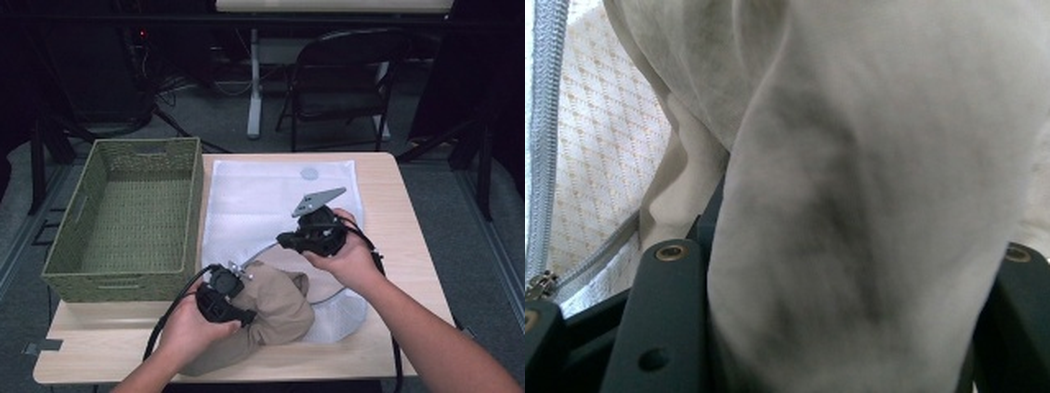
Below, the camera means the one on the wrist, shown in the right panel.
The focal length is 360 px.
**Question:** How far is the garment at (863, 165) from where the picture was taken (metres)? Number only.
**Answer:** 0.056

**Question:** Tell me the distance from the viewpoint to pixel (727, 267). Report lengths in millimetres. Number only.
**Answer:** 67

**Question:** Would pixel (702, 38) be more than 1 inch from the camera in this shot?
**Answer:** yes

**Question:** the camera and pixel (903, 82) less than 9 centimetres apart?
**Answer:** yes

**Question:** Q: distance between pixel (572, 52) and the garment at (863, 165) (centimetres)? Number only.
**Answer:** 14.5

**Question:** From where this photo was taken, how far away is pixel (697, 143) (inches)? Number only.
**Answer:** 4.2

